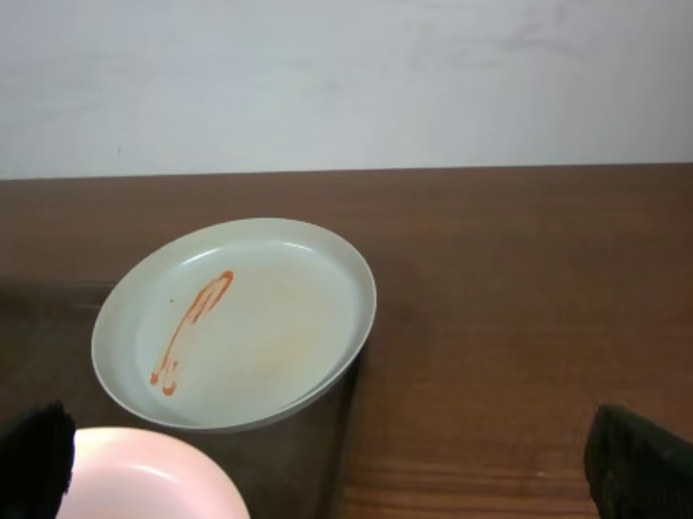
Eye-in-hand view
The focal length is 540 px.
remaining stroke from the gripper tips to the green plate near (235, 321) (cm) ... 25.1
the green plate near (235, 321) left or right of hand ... left
